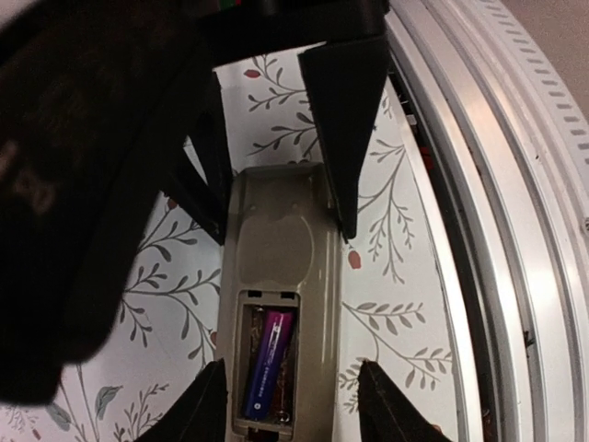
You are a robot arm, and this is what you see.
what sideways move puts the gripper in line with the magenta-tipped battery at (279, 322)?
0.005 m to the left
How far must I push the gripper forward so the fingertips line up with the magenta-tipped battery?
0.021 m
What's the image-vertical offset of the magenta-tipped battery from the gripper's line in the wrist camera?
0.004 m up
